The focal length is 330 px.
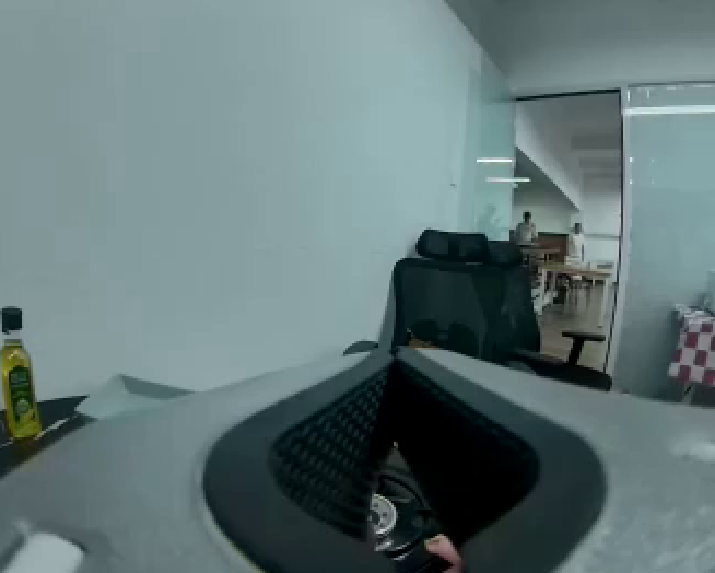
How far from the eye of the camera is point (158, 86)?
0.682 m

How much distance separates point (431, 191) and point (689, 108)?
6.967ft

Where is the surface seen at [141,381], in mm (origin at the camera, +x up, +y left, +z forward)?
(-217, 445, 658)

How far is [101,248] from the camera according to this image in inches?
27.90

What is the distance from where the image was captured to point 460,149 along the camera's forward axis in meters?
1.848

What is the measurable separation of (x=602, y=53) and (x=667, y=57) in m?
0.532

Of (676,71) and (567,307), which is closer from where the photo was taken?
(676,71)

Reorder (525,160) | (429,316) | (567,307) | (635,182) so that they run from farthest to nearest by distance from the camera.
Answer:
(567,307), (525,160), (635,182), (429,316)

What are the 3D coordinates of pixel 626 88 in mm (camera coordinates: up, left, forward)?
(1391, -2069, 1713)

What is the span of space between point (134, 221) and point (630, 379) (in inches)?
116.34

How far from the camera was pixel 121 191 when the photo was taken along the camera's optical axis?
2.315ft

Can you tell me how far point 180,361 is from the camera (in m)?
0.920

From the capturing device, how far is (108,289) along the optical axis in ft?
2.437

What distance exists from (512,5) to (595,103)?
48.80 inches

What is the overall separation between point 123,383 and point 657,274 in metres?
2.836

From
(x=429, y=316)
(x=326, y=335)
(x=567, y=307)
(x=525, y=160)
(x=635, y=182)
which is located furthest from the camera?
(x=567, y=307)

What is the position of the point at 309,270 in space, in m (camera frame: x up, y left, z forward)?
(0.055, 0.172, 1.194)

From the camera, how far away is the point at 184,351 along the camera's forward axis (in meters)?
0.924

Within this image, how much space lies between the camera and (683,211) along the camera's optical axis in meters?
1.644

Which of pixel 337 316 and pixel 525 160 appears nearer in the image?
pixel 337 316

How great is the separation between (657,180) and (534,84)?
128.5cm

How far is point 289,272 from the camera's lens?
1.134 metres

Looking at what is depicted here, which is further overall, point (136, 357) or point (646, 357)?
point (646, 357)
